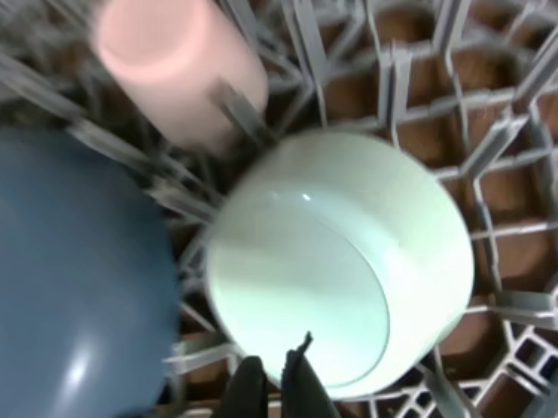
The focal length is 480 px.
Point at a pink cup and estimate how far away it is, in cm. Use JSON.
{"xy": [170, 48], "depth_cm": 21.1}
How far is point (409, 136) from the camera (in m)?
0.29
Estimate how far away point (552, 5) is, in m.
0.26
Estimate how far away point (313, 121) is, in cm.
29.7
